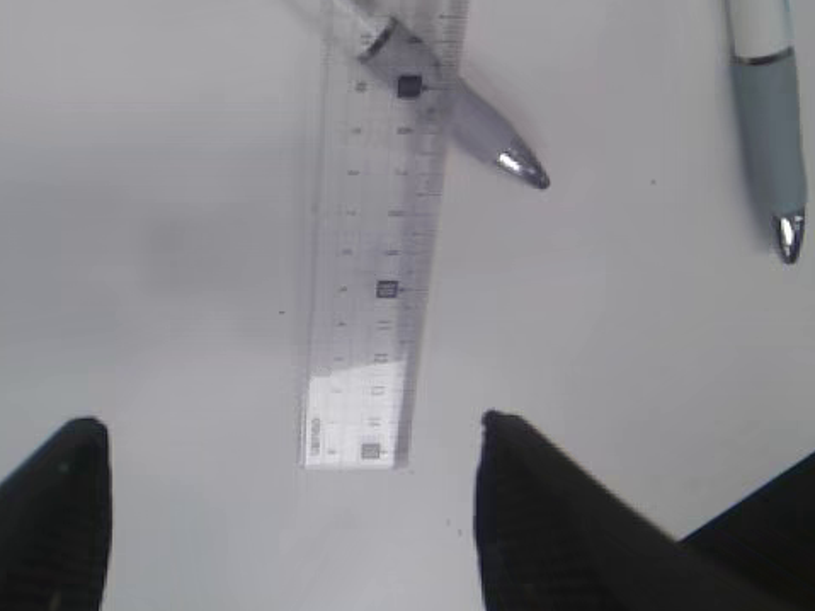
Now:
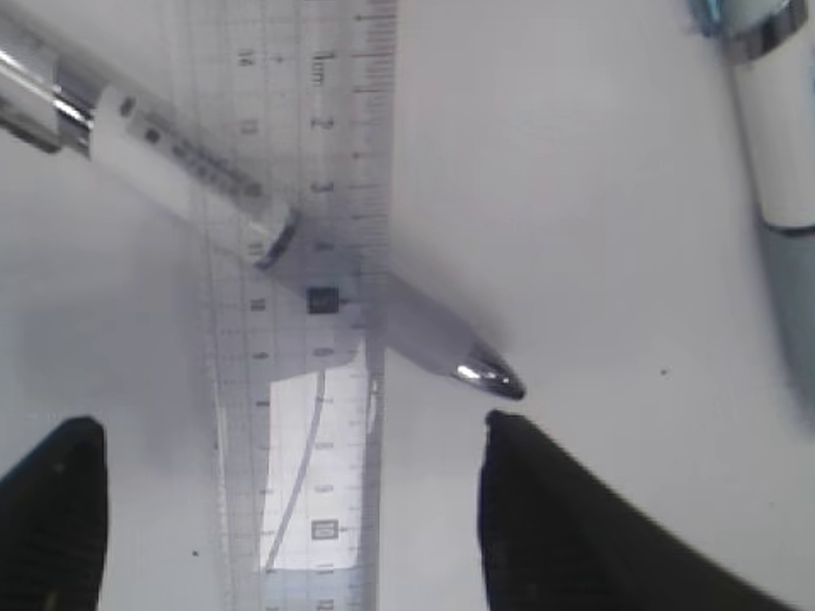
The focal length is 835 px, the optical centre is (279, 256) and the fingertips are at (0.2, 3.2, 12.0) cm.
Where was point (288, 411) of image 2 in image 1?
[372, 180]
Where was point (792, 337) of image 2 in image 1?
[752, 155]
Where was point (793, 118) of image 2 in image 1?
out of view
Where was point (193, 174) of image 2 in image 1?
out of view
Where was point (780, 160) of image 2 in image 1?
[749, 3]
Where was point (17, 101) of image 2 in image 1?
out of view
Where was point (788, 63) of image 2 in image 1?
out of view
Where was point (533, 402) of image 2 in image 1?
[553, 195]
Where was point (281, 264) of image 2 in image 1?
[381, 54]
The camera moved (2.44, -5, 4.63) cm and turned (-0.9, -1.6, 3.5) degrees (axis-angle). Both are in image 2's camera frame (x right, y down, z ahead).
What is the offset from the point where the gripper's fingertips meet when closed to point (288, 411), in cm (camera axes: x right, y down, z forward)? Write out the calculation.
In image 1: (372, 180)
Lens distortion: small
Without the rotation = (372, 180) rotated by (0.9, 1.6, -3.5) degrees = (391, 160)
Disparity in y = 160 - 411 = -251 px
Pixels from centre = 160 - 256 = -96 px
Depth = (focal length * move down - pixels from centre * move ahead) / disparity = (835 * (-5) - (-96) * 4.63) / (-251) = (-4175 - (-444.48)) / (-251) = -3730.52 / (-251) = 14.9 cm
Right of the camera = (x - centre x) * depth / focal length = (288 - 279) * 14.9 / 835 = 0.2 cm
Down from the camera = (y - centre y) * depth / focal length = (411 - 256) * 14.9 / 835 = 2.8 cm
Offset = (right, down, depth) - fingertips = (0.2, 2.8, 14.9) - (0.2, 3.2, 12.0) = (0.0, -0.4, 2.9) cm
Is that point where the fingertips would close? no
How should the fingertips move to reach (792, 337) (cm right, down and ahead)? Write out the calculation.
In image 1: (752, 155)
Lens distortion: small
Without the rotation = (752, 155) rotated by (0.9, 1.6, -3.5) degrees = (777, 110)
Disparity in y = 110 - 337 = -227 px
Pixels from centre = 110 - 256 = -146 px
Depth = (focal length * move down - pixels from centre * move ahead) / disparity = (835 * (-5) - (-146) * 4.63) / (-227) = (-4175 - (-675.98)) / (-227) = -3499.02 / (-227) = 15.4 cm
Right of the camera ~ 9.3 cm
Down from the camera ~ 1.5 cm
Offset = (right, down, depth) - fingertips = (9.3, 1.5, 15.4) - (0.2, 3.2, 12.0) = (9.1, -1.7, 3.4) cm
Is that point where the fingertips would close? no
